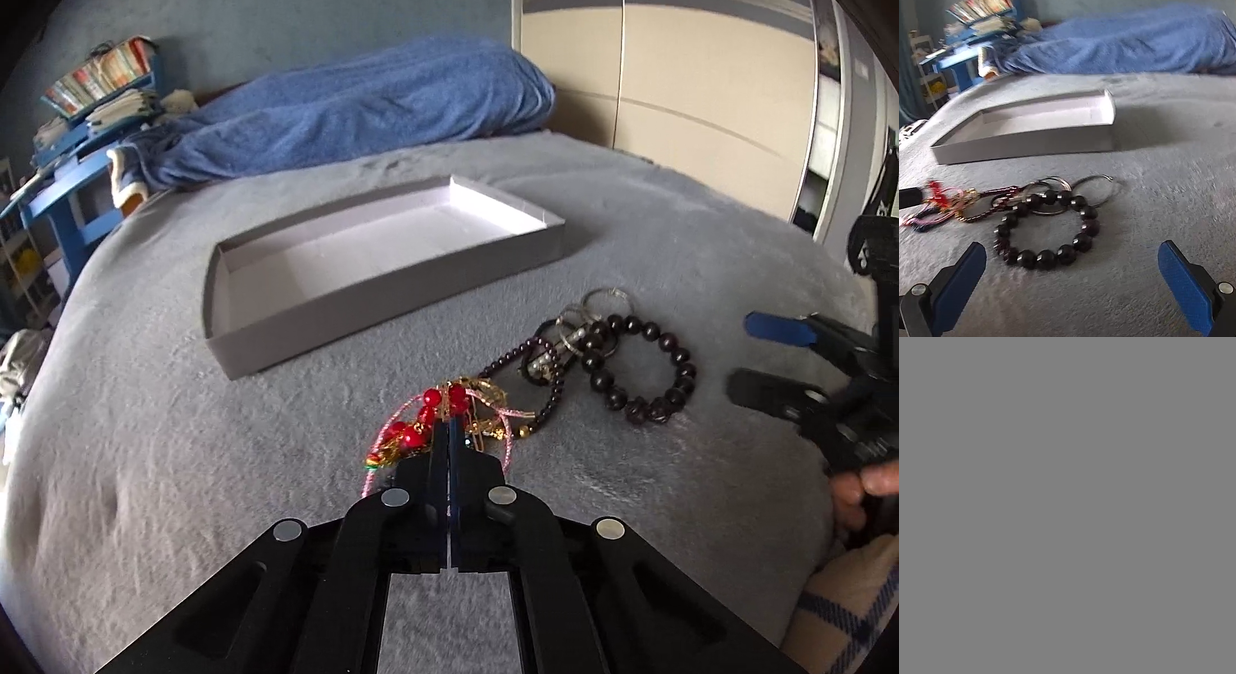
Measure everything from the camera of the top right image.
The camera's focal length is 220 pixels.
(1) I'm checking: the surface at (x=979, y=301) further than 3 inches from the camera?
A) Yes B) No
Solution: A)
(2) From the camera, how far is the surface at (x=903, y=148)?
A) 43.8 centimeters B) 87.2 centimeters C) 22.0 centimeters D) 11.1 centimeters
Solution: A)
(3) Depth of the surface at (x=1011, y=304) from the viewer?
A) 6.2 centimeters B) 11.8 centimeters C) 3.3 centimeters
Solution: B)
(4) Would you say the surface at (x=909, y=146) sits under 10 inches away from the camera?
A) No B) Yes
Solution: A)
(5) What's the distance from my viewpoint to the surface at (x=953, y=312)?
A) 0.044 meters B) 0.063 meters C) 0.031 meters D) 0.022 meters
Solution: B)
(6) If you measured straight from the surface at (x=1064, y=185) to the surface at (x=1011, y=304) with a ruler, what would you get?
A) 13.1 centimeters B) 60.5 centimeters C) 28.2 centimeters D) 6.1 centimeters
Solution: A)
